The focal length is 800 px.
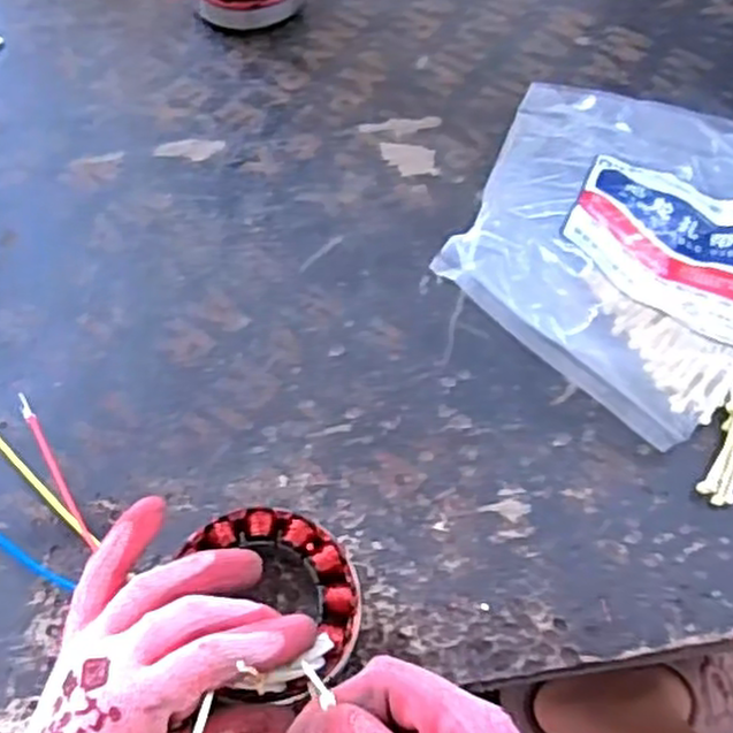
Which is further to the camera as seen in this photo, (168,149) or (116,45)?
(116,45)

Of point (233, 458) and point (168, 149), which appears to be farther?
point (168, 149)

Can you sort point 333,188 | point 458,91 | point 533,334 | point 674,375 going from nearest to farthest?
point 533,334 → point 674,375 → point 333,188 → point 458,91

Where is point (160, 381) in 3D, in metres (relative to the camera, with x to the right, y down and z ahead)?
(-0.117, 0.008, 0.436)

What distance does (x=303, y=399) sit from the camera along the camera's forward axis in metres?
0.438

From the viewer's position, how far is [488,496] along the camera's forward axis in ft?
1.375

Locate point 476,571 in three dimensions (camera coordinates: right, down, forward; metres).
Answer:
(0.051, 0.100, 0.399)

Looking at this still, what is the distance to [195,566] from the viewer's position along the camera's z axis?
330 millimetres

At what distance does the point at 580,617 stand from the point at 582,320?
0.147 metres

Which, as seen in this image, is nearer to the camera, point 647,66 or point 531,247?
point 531,247

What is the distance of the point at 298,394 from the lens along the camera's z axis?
44.0 cm

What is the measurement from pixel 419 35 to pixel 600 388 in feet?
1.076

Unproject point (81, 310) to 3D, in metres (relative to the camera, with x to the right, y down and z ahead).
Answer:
(-0.170, -0.034, 0.456)

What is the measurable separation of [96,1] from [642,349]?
1.582 ft

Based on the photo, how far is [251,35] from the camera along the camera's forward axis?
23.57 inches

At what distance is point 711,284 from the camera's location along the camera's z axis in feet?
1.549

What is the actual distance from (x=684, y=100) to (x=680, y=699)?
46.8 centimetres

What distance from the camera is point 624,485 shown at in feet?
1.412

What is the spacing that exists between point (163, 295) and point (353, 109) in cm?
20.0

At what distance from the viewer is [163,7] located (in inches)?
24.08

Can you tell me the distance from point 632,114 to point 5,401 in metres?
0.442

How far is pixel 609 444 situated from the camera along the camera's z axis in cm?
44.2

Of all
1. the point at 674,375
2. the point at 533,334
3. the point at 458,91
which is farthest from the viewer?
the point at 458,91
